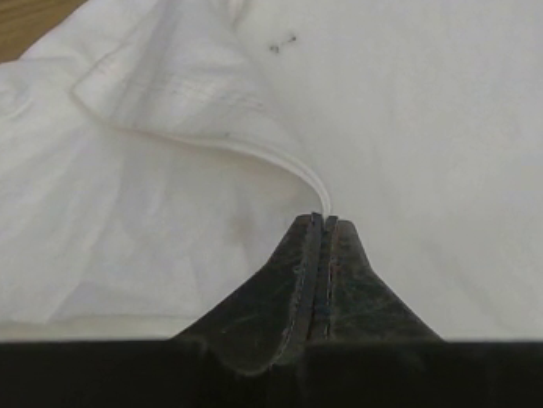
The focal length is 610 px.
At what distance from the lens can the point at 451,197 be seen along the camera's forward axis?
0.295 metres

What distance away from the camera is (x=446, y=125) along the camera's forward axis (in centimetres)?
30.1

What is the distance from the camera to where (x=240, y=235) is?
0.913 feet

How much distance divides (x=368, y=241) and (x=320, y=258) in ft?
0.593

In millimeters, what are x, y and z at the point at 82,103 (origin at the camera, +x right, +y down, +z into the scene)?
(-82, -44, 277)

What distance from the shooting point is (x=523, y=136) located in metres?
0.303

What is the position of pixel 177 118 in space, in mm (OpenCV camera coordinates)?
(-37, -35, 250)

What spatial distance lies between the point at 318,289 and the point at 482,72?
0.814ft

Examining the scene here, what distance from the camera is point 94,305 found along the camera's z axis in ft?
0.906

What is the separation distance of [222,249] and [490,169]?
0.453 ft

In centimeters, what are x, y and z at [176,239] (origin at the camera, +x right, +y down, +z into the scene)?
(-4.1, 1.5, 27.7)

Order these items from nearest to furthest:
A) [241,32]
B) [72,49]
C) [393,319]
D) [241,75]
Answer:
1. [393,319]
2. [241,75]
3. [72,49]
4. [241,32]

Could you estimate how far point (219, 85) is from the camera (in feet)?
0.831

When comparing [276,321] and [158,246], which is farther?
[158,246]

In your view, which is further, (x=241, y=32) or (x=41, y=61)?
(x=241, y=32)

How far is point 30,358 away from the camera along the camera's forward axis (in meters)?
0.036

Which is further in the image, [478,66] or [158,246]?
[478,66]

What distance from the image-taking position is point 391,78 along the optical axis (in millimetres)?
304

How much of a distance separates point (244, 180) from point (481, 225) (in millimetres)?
118

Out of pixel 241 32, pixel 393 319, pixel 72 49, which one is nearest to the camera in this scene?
pixel 393 319

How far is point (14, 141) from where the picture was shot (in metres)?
0.272

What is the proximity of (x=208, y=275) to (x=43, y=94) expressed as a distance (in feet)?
0.348

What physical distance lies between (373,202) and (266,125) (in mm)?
75
